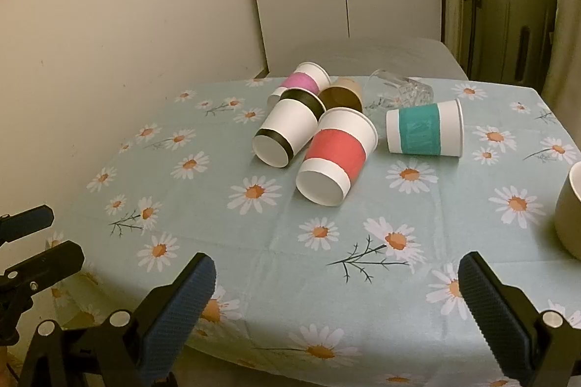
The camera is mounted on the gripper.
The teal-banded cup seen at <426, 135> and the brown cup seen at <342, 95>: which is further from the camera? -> The brown cup.
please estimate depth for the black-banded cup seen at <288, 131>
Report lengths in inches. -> Approx. 14.2 inches.
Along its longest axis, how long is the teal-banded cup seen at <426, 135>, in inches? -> Approx. 3.7 inches.
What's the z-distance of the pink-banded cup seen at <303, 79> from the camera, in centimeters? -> Approx. 45.6 centimeters.
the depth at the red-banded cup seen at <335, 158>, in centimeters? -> Approx. 30.0 centimeters.
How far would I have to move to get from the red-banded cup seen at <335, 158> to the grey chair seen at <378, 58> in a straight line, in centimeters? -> Approx. 58.4 centimeters.
